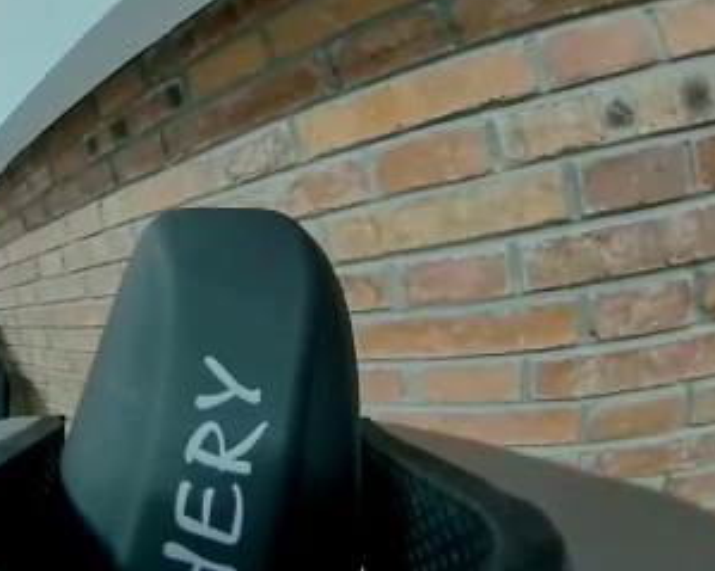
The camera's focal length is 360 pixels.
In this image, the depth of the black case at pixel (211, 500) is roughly 0.065 metres.
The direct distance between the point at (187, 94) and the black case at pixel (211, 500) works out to 0.461 metres.
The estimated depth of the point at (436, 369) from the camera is 0.422 metres.
